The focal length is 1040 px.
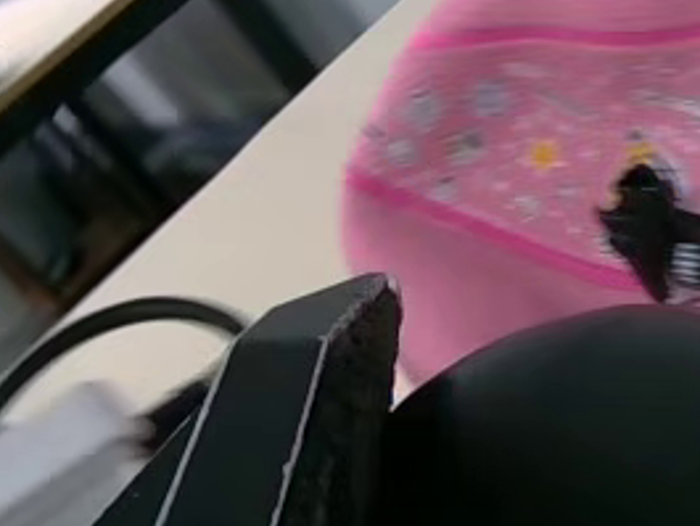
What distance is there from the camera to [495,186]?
24.5cm

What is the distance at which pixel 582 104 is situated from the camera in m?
0.236

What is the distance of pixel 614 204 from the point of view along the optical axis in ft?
0.708

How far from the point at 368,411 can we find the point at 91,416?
0.143m

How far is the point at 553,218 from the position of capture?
9.23 inches

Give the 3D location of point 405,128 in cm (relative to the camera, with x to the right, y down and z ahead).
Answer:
(1.4, -3.3, 25.8)

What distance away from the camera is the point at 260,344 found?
7.4 centimetres

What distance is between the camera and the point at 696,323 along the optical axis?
84 millimetres

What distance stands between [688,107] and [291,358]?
0.172 metres

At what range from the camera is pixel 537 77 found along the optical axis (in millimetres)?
242

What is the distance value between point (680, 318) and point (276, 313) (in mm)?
33

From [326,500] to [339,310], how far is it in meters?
0.016

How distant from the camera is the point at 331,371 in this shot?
0.074 meters

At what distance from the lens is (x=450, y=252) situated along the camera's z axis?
24.8 cm

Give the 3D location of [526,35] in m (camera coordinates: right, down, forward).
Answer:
(0.042, -0.054, 0.243)

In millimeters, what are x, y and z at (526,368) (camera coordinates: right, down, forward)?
(14, 8, 82)
